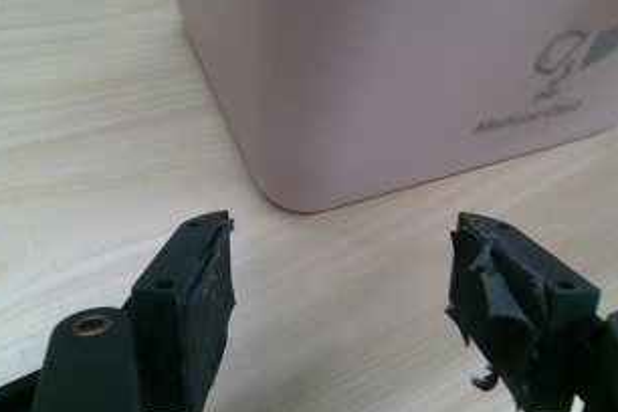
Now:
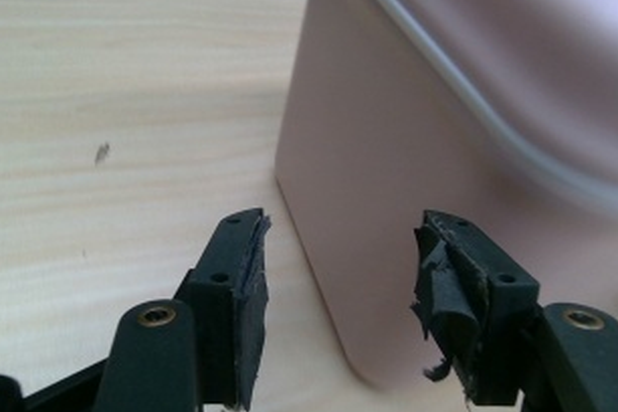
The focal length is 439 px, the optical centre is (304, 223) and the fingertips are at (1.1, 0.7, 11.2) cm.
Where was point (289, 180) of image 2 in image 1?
[202, 35]
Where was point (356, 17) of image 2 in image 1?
out of view
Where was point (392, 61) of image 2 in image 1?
out of view
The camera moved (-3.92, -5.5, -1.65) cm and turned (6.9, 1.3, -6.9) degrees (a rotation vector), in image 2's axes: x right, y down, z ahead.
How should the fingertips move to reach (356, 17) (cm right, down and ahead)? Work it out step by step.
Same point in image 1: out of view, so can't triangulate
Depth by eye ≈ 15.9 cm
Right of the camera = (x - centre x) * depth / focal length = (356 - 304) * 15.9 / 439 = 1.9 cm
Down from the camera = (y - centre y) * depth / focal length = (17 - 223) * 15.9 / 439 = -7.5 cm
From the fingertips = (right, down, depth) - fingertips = (1.9, -7.5, 15.9) - (1.1, 0.7, 11.2) = (0.8, -8.2, 4.7) cm
Is that point where the fingertips would close? no
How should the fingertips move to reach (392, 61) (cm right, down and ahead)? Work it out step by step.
Same point in image 1: out of view, so can't triangulate
Depth by eye ≈ 13.3 cm
Right of the camera = (x - centre x) * depth / focal length = (392 - 304) * 13.3 / 439 = 2.7 cm
Down from the camera = (y - centre y) * depth / focal length = (61 - 223) * 13.3 / 439 = -4.9 cm
From the fingertips = (right, down, depth) - fingertips = (2.7, -4.9, 13.3) - (1.1, 0.7, 11.2) = (1.6, -5.6, 2.1) cm
Is that point where the fingertips would close? no
